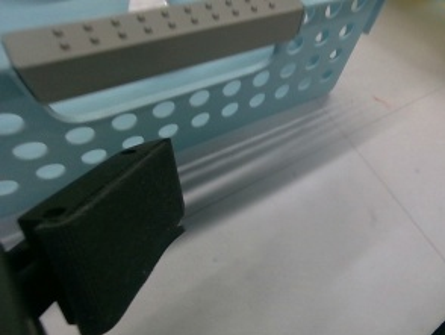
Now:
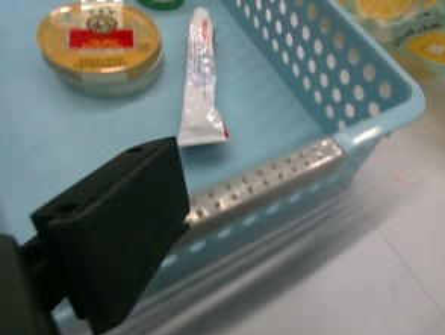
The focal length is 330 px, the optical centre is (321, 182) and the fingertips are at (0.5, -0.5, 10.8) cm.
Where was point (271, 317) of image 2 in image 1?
[226, 234]
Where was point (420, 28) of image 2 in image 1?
out of view
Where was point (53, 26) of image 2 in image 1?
out of view
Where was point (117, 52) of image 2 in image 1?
out of view
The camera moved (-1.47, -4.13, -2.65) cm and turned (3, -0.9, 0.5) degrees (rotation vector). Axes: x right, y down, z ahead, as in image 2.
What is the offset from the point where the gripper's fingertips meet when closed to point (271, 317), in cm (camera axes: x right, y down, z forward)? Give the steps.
Same point in image 1: (226, 234)
Lens distortion: small
With the camera's turn undone = (226, 234) rotated by (-3, 0.9, -0.5) degrees = (231, 252)
Disparity in y = 252 − 317 = -65 px
Pixels from centre = 252 − 182 = 70 px
Depth = (focal length × move down − pixels from centre × move ahead) / disparity = (330 × (-4.13) − 70 × (-2.65)) / (-65) = (-1362.9 − (-185.5)) / (-65) = -1177.4 / (-65) = 18.1 cm
Right of the camera = (x − centre x) × depth / focal length = (271 − 321) × 18.1 / 330 = -2.7 cm
Down from the camera = (y − centre y) × depth / focal length = (317 − 182) × 18.1 / 330 = 7.4 cm
From the fingertips = (right, down, depth) − fingertips = (-2.7, 7.4, 18.1) − (0.5, -0.5, 10.8) = (-3.2, 7.9, 7.3) cm
Between the fingers? no
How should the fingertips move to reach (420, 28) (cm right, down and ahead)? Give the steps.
Same point in image 1: out of view, so can't triangulate
Estimated depth ≈ 24.4 cm
Right of the camera = (x − centre x) × depth / focal length = (420 − 321) × 24.4 / 330 = 7.3 cm
Down from the camera = (y − centre y) × depth / focal length = (28 − 182) × 24.4 / 330 = -11.4 cm
From the fingertips = (right, down, depth) − fingertips = (7.3, -11.4, 24.4) − (0.5, -0.5, 10.8) = (6.8, -10.9, 13.6) cm
Between the fingers? no
